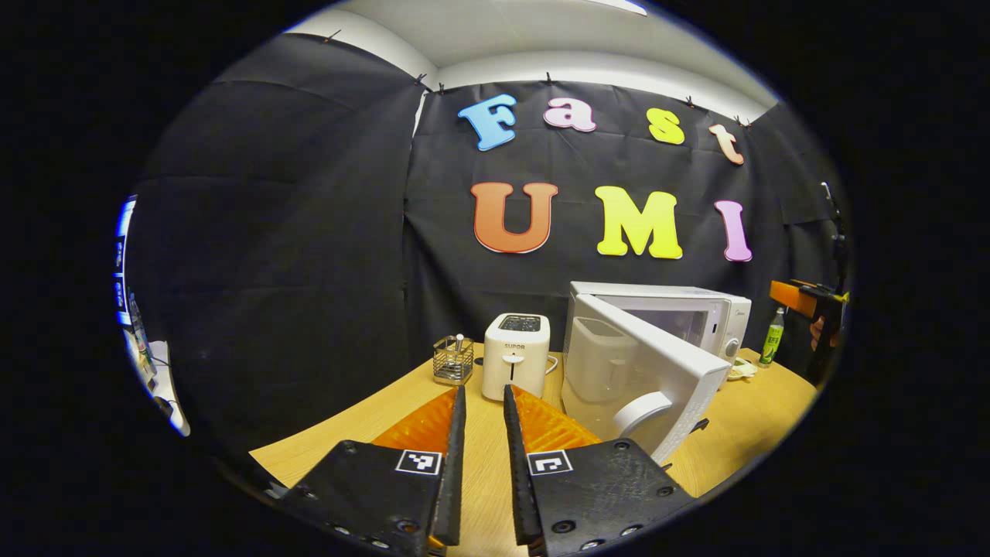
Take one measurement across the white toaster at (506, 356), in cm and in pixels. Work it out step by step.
Real span ≈ 11.1 cm
Endpoints: (483, 354), (547, 360)
Span in pixels = √((547 - 483)² + (360 - 354)²) = 64 px
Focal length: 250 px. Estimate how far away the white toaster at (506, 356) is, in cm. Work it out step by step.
Depth = focal length · real span / span in pixels = 250 · 11.1 / 64 = 43.4 cm
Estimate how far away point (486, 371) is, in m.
0.418
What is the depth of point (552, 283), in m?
0.806
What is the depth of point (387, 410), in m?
0.353
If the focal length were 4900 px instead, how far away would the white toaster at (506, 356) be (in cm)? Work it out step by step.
Depth = focal length · real span / span in pixels = 4900 · 11.1 / 64 = 849.8 cm
